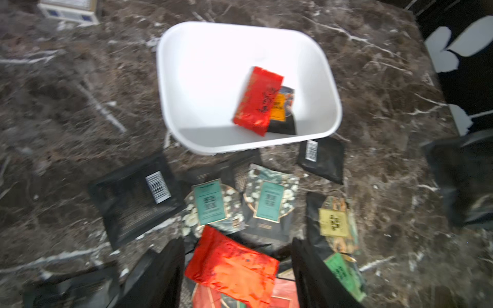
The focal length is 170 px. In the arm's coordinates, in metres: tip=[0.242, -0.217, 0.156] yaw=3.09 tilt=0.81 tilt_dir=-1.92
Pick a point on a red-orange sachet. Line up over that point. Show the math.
Red-orange sachet: at (237, 271)
Going straight down, the gripper lands at: (210, 224)
Gap right in the picture ≈ 0.030 m
Gap up in the picture ≈ -0.047 m
Picture right, in the arm's axes = (cos(yaw), sin(yaw)) = (cos(3.09), sin(3.09)) = (-0.999, 0.052)
Picture up, in the arm's axes = (-sin(yaw), cos(yaw)) = (-0.052, -0.999)
Move = gap right · picture right + gap up · picture up = 0.030 · (-0.999, 0.052) + (-0.047) · (-0.052, -0.999) = (-0.028, 0.049) m
Goal = tip + move = (0.242, -0.217) + (-0.028, 0.049) = (0.214, -0.168) m
Distance to move = √((-0.028)² + 0.049²) = 0.056 m
Lined up before the move (within 0.02 m)? 0.056 ≥ 0.02, so no
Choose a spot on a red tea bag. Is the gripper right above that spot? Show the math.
Red tea bag: at (252, 117)
Going straight down, the gripper lands at: (210, 224)
Gap right in the picture ≈ 0.053 m
Gap up in the picture ≈ 0.141 m
Picture right, in the arm's axes = (cos(yaw), sin(yaw)) = (cos(3.09), sin(3.09)) = (-0.999, 0.052)
Picture up, in the arm's axes = (-sin(yaw), cos(yaw)) = (-0.052, -0.999)
Move = gap right · picture right + gap up · picture up = 0.053 · (-0.999, 0.052) + 0.141 · (-0.052, -0.999) = (-0.060, -0.138) m
Goal = tip + move = (0.242, -0.217) + (-0.060, -0.138) = (0.182, -0.355) m
Distance to move = √((-0.060)² + (-0.138)²) = 0.150 m
Lined up (within 0.02 m)? 0.150 ≥ 0.02, so no
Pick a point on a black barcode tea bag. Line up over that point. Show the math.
Black barcode tea bag: at (136, 196)
Going straight down, the gripper lands at: (210, 224)
Gap right in the picture ≈ -0.091 m
Gap up in the picture ≈ 0.032 m
Picture right, in the arm's axes = (cos(yaw), sin(yaw)) = (cos(3.09), sin(3.09)) = (-0.999, 0.052)
Picture up, in the arm's axes = (-sin(yaw), cos(yaw)) = (-0.052, -0.999)
Move = gap right · picture right + gap up · picture up = -0.091 · (-0.999, 0.052) + 0.032 · (-0.052, -0.999) = (0.089, -0.037) m
Goal = tip + move = (0.242, -0.217) + (0.089, -0.037) = (0.331, -0.254) m
Distance to move = √(0.089² + (-0.037)²) = 0.096 m
Lined up before the move (within 0.02 m)? 0.096 ≥ 0.02, so no
